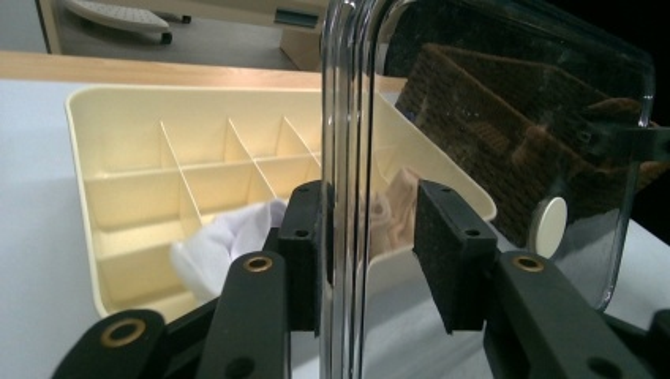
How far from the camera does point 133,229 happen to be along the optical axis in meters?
0.25

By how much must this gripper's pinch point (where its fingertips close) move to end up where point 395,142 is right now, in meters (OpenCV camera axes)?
(0.011, -0.024, 0.006)

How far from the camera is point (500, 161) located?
0.18 m

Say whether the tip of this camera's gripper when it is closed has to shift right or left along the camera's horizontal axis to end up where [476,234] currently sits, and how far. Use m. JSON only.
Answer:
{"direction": "right", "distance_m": 0.021}

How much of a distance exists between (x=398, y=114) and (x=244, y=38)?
2.19 metres

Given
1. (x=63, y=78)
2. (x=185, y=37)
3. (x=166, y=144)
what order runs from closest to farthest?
(x=166, y=144)
(x=63, y=78)
(x=185, y=37)

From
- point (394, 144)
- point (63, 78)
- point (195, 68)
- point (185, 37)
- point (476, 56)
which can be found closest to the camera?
point (394, 144)

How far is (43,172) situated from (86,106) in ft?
0.25

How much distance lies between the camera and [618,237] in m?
0.26

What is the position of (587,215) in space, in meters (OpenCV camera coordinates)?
(0.175, 0.018, 0.237)

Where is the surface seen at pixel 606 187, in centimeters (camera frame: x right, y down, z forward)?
(18.9, -0.2, 23.8)

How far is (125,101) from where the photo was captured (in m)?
0.25

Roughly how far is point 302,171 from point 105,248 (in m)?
0.16

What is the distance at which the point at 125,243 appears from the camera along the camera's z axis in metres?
0.24

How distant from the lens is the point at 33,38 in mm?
1089

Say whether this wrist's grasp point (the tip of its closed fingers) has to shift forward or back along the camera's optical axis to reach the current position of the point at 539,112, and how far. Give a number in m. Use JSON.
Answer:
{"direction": "forward", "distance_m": 0.077}

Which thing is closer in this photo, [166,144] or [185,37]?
[166,144]

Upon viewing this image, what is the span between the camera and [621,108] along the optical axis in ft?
0.78

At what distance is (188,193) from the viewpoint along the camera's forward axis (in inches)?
9.24

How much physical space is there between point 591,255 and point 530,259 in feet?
0.77

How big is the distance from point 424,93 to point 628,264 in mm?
486

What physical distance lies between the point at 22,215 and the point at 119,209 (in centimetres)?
6.4

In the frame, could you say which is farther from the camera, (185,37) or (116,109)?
(185,37)

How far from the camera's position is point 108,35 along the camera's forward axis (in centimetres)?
157.4

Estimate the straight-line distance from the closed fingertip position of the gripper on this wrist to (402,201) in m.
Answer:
0.02

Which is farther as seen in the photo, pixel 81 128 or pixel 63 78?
pixel 63 78

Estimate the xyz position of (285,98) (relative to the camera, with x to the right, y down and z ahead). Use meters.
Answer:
(-0.049, -0.088, 0.333)
